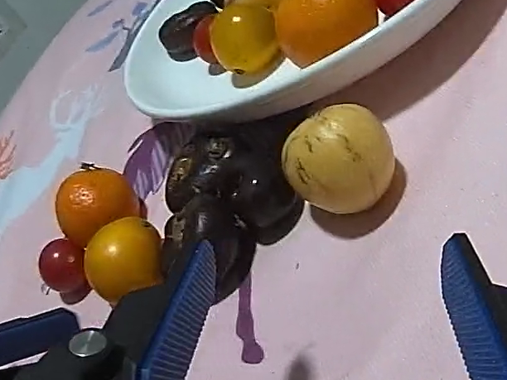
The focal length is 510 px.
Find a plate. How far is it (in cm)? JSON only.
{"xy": [167, 88], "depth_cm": 29.6}
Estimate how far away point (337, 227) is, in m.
0.19
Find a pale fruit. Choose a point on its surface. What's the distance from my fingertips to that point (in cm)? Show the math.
Where the fingertips would meet: at (334, 257), depth ≈ 12.9 cm
Pale fruit: at (337, 159), depth ≈ 16.3 cm
Ahead = object depth - fingertip depth = 16.3 - 12.9 = 3.4 cm
Right of the fingertips ≈ 0.1 cm
Down from the fingertips ≈ -2.3 cm
Distance = √(ahead² + right² + down²) = √(3.4² + 0.1² + (-2.3)²) = 4.1 cm
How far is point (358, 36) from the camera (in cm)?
21.3
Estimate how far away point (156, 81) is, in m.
0.30
